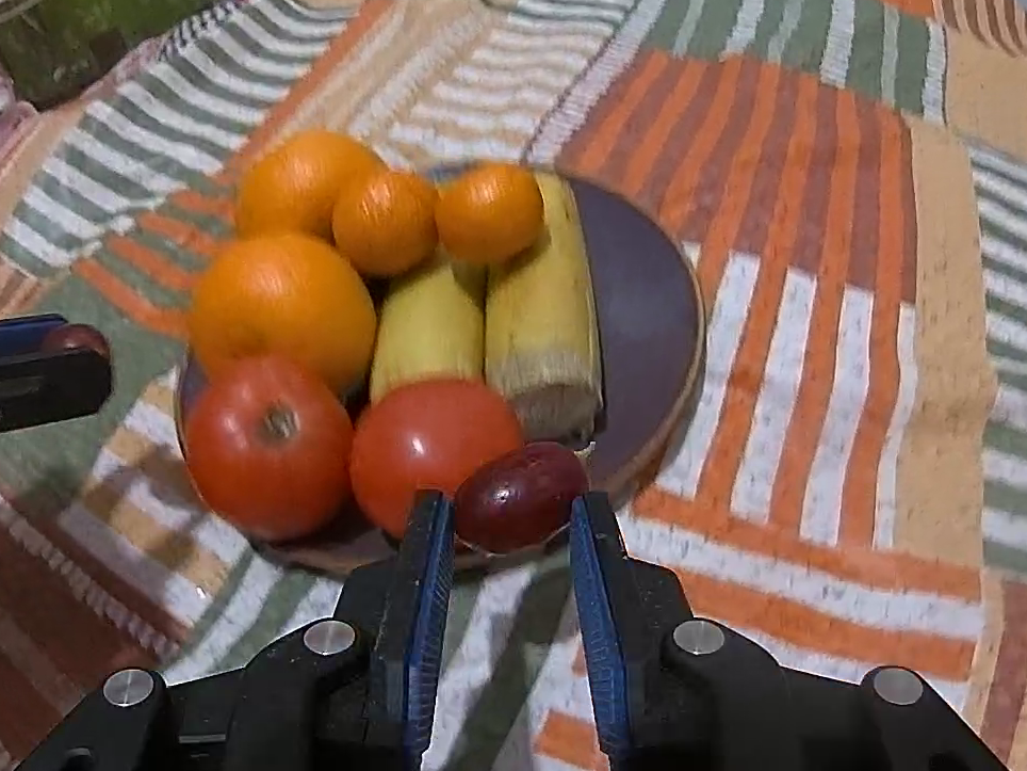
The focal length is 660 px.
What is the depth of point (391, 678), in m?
0.073
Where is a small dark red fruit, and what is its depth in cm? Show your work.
Position in the image: (520, 496)
Endpoints: (498, 457), (541, 543)
Apparent span = sqrt((541 - 498)^2 + (543 - 457)^2) = 96 px
True span: about 1.8 cm
Depth = focal length * true span / apparent span = 660 * 1.8 / 96 = 12.4 cm
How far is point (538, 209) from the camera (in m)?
0.201
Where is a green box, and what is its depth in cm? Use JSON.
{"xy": [58, 34], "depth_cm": 111.3}
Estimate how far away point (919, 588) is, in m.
0.158
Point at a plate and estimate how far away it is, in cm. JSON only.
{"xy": [650, 314], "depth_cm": 22.2}
